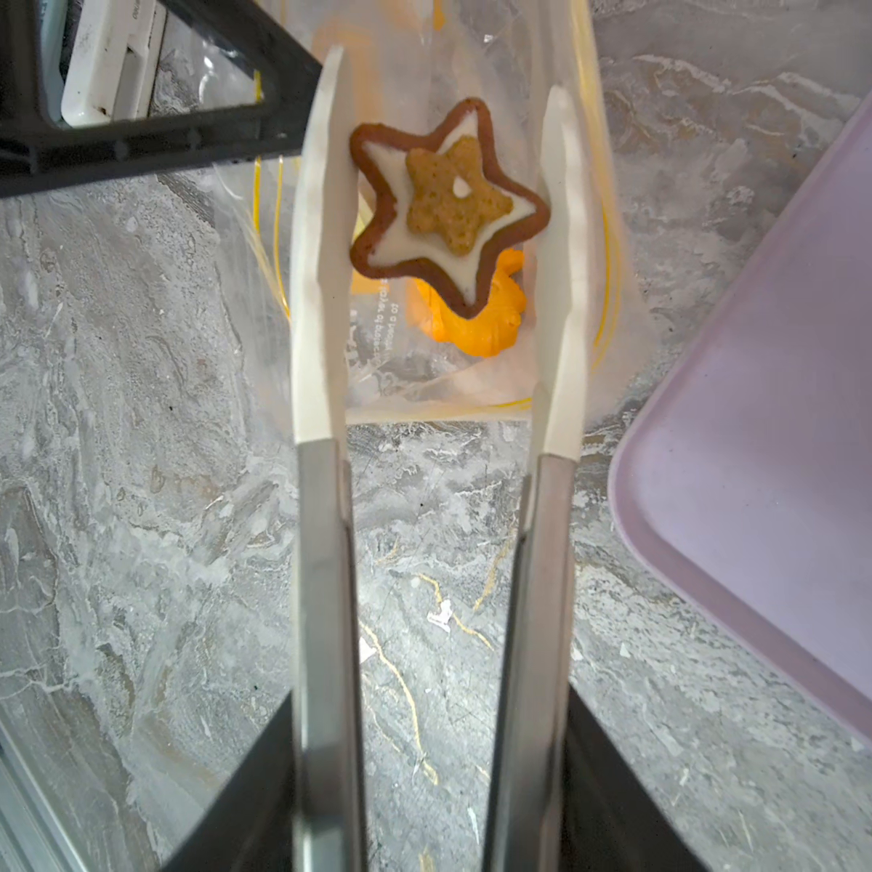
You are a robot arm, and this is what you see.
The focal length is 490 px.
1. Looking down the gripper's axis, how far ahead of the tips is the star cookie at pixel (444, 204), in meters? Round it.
That'd be 0.06 m.
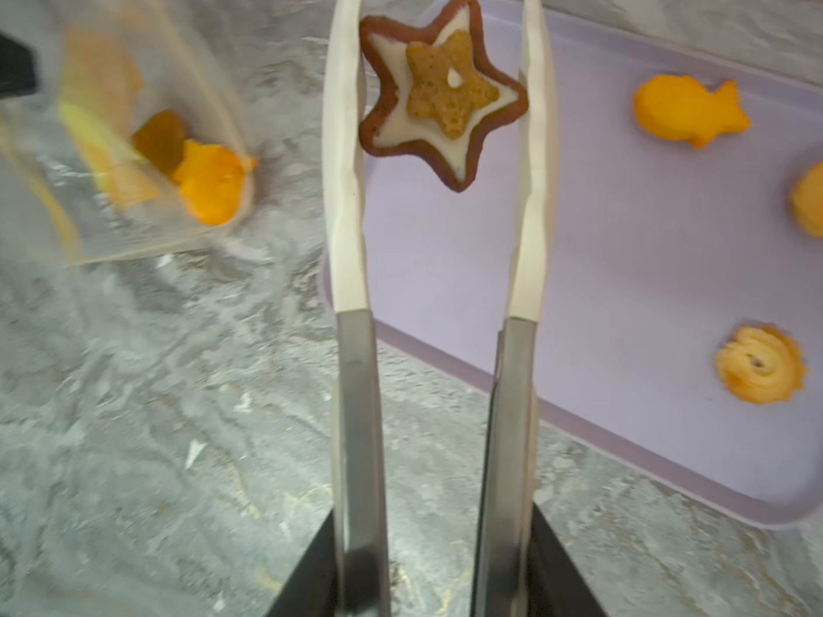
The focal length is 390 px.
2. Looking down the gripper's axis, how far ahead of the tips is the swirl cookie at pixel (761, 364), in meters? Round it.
That'd be 0.12 m.
